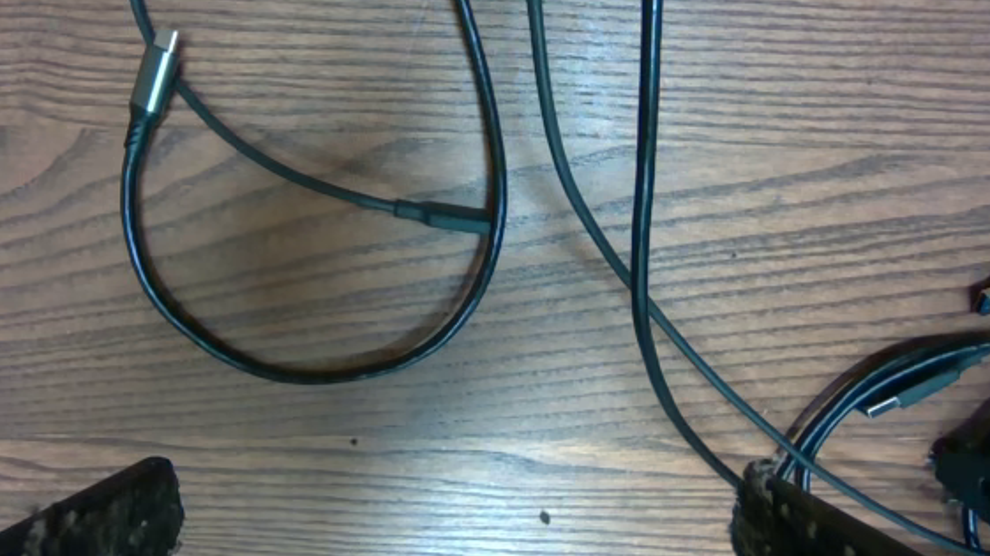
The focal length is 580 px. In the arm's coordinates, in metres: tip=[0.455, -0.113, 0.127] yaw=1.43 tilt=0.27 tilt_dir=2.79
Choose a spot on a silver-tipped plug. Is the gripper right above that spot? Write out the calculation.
Silver-tipped plug: at (157, 62)
Going straight down, the gripper lands at: (442, 314)
Error right in the picture ~ -0.096 m
Error up in the picture ~ 0.089 m
Picture right, in the arm's axes = (cos(yaw), sin(yaw)) = (cos(1.43), sin(1.43)) = (0.140, 0.990)
Picture up, in the arm's axes = (-sin(yaw), cos(yaw)) = (-0.990, 0.140)
Move = error right * picture right + error up * picture up = -0.096 * (0.140, 0.990) + 0.089 * (-0.990, 0.140) = (-0.102, -0.083) m
New position = tip + move = (0.455, -0.113) + (-0.102, -0.083) = (0.353, -0.196) m
Distance to move = sqrt((-0.102)**2 + (-0.083)**2) = 0.132 m
Lined up (within 0.02 m)? 0.132 >= 0.02, so no
